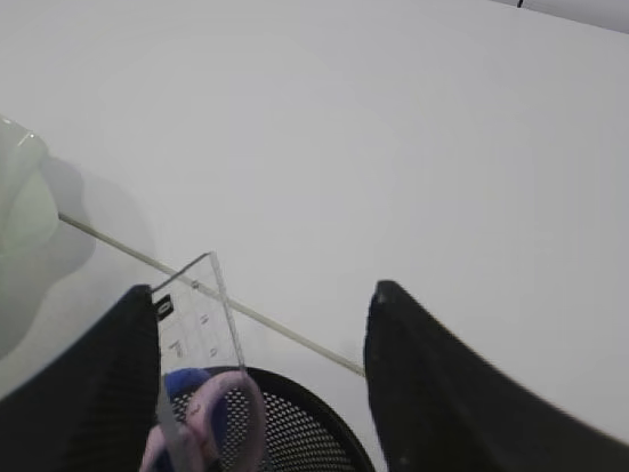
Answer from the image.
In the gripper's forward direction, the gap from the tips to the pen holder at (298, 431) measures 0.026 m.
The left/right gap between the gripper fingers and the pen holder at (298, 431) measures 0.012 m right.
Aligning the fingers with the pen holder at (298, 431), as seen in the wrist camera, takes a vertical move of 0.068 m down.
